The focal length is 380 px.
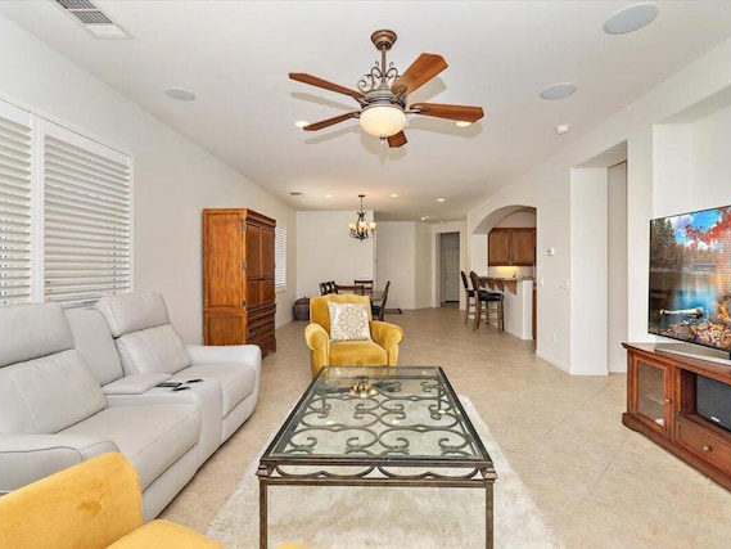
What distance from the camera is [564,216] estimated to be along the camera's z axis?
4570 mm

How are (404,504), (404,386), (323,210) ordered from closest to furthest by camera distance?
1. (404,504)
2. (404,386)
3. (323,210)

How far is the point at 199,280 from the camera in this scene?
4.59m

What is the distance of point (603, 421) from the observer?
3.07 metres

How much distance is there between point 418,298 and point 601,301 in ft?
23.3

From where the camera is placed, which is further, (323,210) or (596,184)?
(323,210)

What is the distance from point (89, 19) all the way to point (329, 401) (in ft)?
8.64

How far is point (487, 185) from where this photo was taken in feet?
21.5

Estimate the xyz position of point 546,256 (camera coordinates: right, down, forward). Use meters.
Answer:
(2.46, -0.24, 5.10)

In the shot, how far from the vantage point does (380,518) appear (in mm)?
1894

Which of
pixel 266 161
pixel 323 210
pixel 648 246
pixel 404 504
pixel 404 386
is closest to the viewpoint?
pixel 404 504

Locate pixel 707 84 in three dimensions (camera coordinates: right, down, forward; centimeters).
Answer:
(229, -127, 249)

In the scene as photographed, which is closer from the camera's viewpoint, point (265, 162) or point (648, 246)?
point (648, 246)

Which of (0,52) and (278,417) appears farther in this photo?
(278,417)

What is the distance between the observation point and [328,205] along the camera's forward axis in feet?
28.2

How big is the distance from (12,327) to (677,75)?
14.5ft

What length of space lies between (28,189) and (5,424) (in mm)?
1571

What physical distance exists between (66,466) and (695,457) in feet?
10.8

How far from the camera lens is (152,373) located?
266cm

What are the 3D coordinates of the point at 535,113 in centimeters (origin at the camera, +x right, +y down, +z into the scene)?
(158, -149, 351)

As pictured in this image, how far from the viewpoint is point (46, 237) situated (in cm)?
266

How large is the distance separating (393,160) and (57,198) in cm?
357

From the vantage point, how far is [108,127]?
3176 mm
